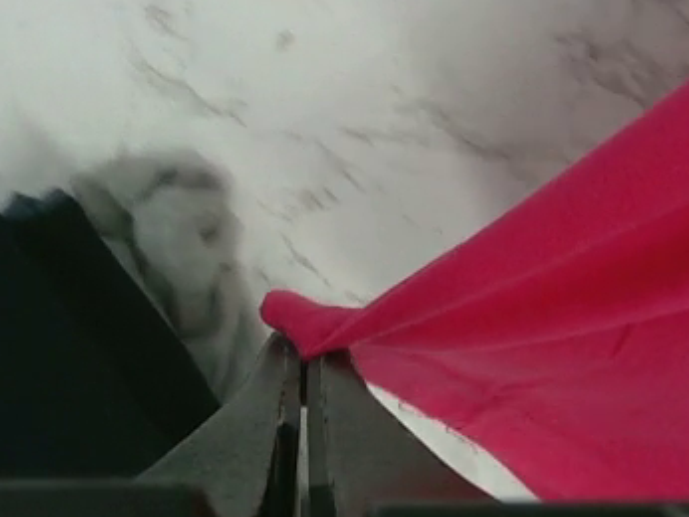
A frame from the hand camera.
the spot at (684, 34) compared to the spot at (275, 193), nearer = spot at (684, 34)
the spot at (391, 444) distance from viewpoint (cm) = 9.0
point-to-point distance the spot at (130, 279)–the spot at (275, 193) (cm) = 8.5
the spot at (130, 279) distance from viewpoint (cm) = 37.8
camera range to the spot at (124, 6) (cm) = 41.1
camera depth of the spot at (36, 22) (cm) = 42.9
